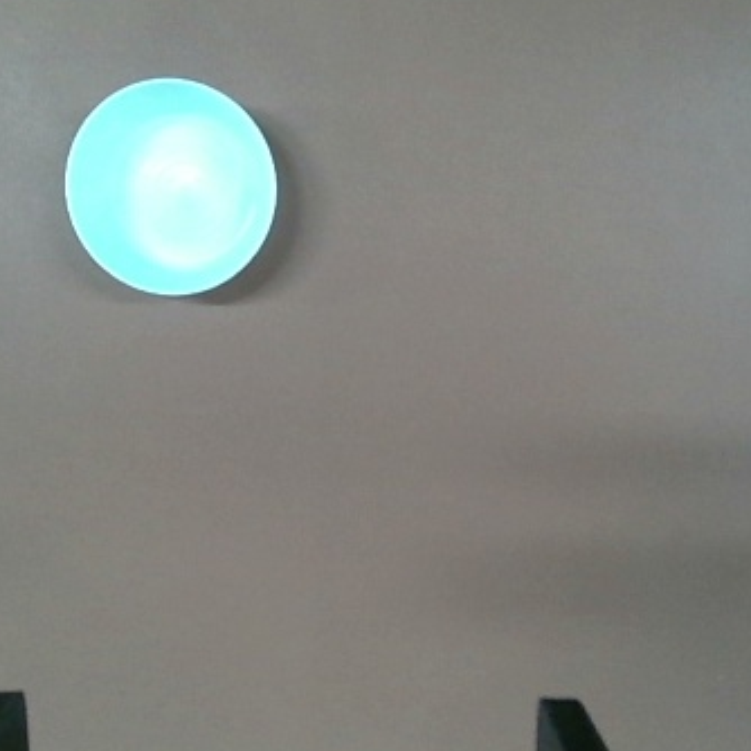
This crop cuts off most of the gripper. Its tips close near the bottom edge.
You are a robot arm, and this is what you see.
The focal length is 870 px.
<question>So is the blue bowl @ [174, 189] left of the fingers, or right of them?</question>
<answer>Hmm, left.</answer>
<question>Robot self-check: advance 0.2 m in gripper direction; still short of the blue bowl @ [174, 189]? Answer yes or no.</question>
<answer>yes</answer>
